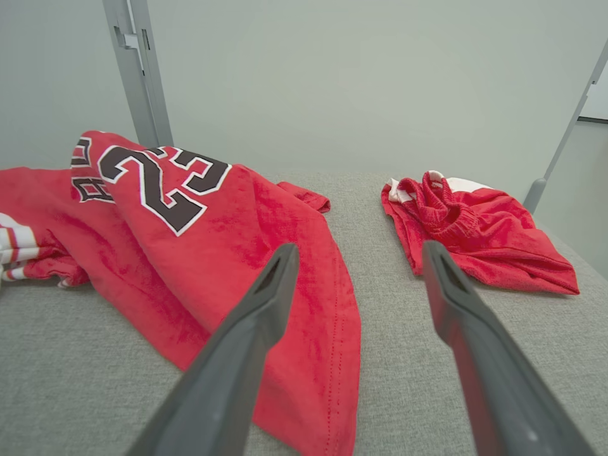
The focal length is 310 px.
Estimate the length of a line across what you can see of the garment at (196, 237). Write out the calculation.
Physical span ≈ 14.9 cm
Edges: (141, 332), (240, 165)
Span in pixels = √((240 - 141)² + (332 - 165)²) = 194 px
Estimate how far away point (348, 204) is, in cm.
36.6
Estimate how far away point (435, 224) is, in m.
0.29
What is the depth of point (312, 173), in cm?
43.6
